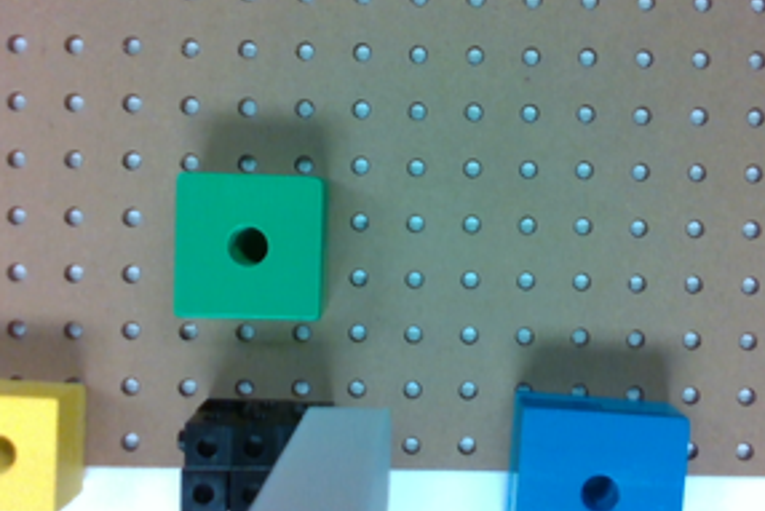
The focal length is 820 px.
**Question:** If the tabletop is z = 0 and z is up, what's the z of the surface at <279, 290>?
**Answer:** 0.031 metres

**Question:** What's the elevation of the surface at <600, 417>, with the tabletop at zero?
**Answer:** 0.031 metres

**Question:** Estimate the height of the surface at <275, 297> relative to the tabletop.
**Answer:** 0.031 metres

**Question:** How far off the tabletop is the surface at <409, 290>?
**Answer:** 0.000 metres

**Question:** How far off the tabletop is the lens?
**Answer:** 0.373 metres

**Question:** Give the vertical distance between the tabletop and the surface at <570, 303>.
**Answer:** 0.000 metres

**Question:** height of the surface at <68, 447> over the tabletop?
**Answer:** 0.017 metres

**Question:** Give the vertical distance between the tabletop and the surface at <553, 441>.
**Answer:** 0.031 metres

